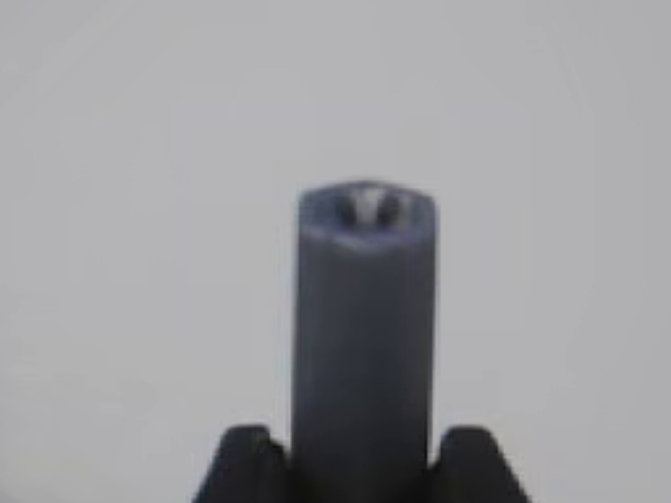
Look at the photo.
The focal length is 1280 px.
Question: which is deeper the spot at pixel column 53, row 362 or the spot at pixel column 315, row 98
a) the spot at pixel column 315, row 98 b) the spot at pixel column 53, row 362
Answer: a) the spot at pixel column 315, row 98

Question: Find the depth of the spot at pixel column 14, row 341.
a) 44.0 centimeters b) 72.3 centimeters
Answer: a) 44.0 centimeters

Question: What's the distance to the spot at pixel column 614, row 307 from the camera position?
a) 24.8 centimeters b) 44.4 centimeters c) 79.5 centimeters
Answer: b) 44.4 centimeters

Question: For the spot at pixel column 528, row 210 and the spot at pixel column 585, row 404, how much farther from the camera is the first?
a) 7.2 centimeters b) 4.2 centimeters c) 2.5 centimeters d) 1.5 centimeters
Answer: a) 7.2 centimeters

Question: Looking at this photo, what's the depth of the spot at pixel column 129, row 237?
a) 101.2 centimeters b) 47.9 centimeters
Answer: b) 47.9 centimeters

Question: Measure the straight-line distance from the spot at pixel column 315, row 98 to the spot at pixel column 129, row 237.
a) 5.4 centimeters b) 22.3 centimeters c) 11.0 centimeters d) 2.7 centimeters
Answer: c) 11.0 centimeters

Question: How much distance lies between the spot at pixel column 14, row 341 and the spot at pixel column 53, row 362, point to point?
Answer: 1.9 centimeters

